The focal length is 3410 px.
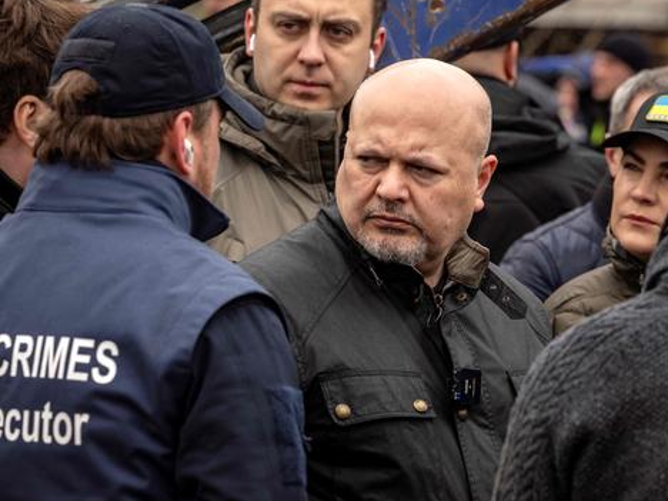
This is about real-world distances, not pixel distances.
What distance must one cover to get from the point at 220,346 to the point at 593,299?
3740 mm

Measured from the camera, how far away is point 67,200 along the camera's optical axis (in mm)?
6545

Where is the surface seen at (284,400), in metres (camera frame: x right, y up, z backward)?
(-0.09, -0.27, -6.25)

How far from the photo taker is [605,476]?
18.3 ft

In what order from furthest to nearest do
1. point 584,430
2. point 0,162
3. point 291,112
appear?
point 291,112 → point 0,162 → point 584,430

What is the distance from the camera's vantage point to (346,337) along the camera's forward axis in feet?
24.7

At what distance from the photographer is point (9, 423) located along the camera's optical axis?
6.21m

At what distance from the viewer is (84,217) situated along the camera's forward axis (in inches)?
256

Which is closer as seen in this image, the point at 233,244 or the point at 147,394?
the point at 147,394

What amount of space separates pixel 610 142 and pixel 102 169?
4016 millimetres

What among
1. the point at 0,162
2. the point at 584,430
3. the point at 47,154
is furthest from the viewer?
the point at 0,162

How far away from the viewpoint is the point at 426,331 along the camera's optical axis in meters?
7.88

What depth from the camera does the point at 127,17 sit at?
264 inches

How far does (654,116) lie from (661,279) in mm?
4482

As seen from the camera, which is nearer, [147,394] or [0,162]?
[147,394]

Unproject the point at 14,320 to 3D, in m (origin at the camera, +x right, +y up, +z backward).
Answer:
(-0.59, -0.13, -6.30)

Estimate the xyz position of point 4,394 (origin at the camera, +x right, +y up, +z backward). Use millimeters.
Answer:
(-602, -264, -6242)

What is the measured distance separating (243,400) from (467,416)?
5.48ft

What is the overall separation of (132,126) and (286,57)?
3.26m

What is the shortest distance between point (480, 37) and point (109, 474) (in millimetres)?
4359

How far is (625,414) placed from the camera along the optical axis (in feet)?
18.2

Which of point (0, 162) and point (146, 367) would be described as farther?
point (0, 162)

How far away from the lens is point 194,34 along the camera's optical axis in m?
6.77
